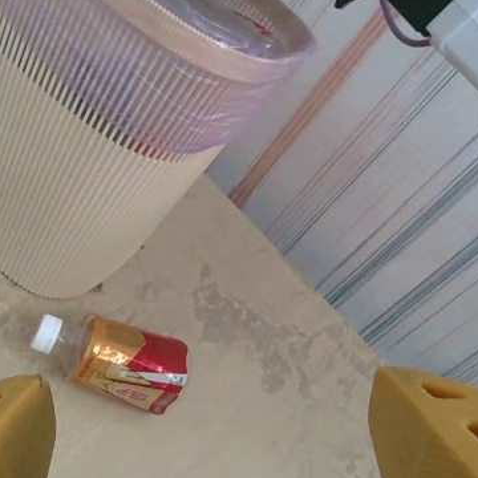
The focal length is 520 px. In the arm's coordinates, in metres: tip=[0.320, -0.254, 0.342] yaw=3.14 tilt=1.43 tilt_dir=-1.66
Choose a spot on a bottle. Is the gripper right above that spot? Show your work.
Bottle: at (136, 365)
Where the gripper would land: below the image
Error right in the image ≈ 0.087 m
Error up in the image ≈ 0.210 m
Image right, in the arm's axes = (cos(yaw), sin(yaw)) = (cos(3.14), sin(3.14)) = (-1.000, 0.002)
Image up, in the arm's axes = (-sin(yaw), cos(yaw)) = (-0.002, -1.000)
Move = error right * image right + error up * image up = 0.087 * (-1.000, 0.002) + 0.210 * (-0.002, -1.000) = (-0.087, -0.210) m
Goal = tip + move = (0.320, -0.254) + (-0.087, -0.210) = (0.233, -0.464) m
Distance to move = sqrt((-0.087)^2 + (-0.210)^2) = 0.227 m
Lined up (within 0.02 m)? 0.227 >= 0.02, so no
